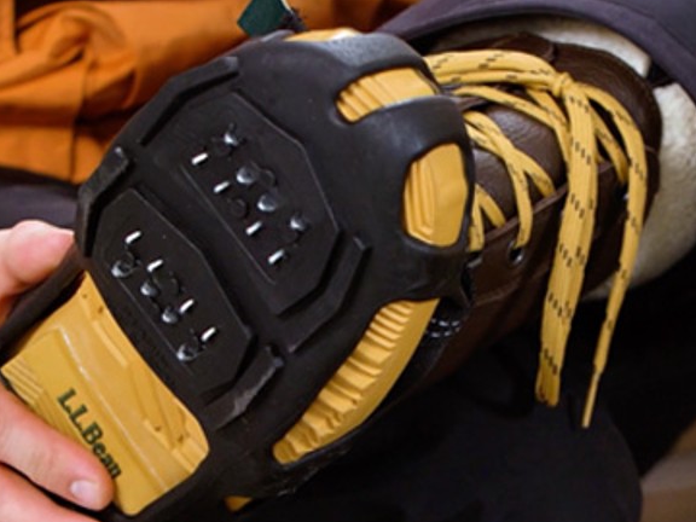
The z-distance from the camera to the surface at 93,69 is 37.4 in.
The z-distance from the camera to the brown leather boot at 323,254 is 25.9 in.
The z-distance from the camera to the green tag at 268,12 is 29.3 in.
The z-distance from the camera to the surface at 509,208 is 29.2 in.
